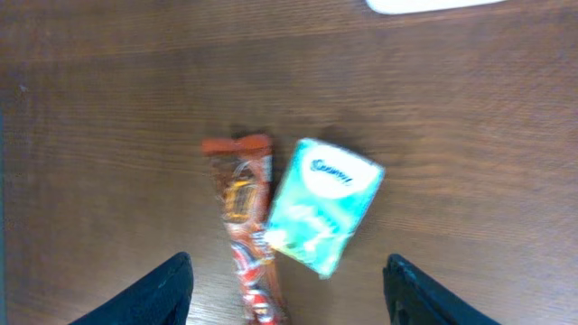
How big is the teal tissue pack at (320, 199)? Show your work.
Actual size ≈ 7.6 cm
Edge pixels: (292, 256), (345, 150)
Size in the image = √((345 - 292)² + (256 - 150)²) = 119 px
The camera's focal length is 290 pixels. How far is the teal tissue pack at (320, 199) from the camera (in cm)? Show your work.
Depth = focal length · actual size / size in the image = 290 · 7.6 / 119 = 18.5 cm
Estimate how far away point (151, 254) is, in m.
0.264
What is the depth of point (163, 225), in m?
0.259
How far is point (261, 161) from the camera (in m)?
0.210
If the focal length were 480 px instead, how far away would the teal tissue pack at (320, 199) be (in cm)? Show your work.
Depth = focal length · actual size / size in the image = 480 · 7.6 / 119 = 30.7 cm
